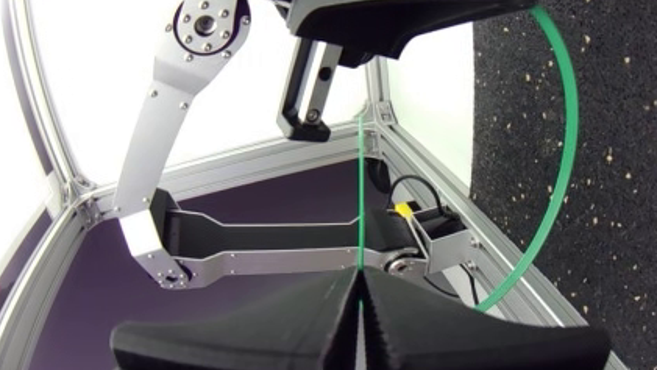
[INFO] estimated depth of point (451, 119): 48.4 cm.
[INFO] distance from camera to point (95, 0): 54.5 cm.
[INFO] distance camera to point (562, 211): 27.1 cm.
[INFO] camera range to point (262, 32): 66.5 cm.
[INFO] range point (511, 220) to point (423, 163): 22.0 cm.
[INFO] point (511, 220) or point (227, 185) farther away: Point (227, 185).
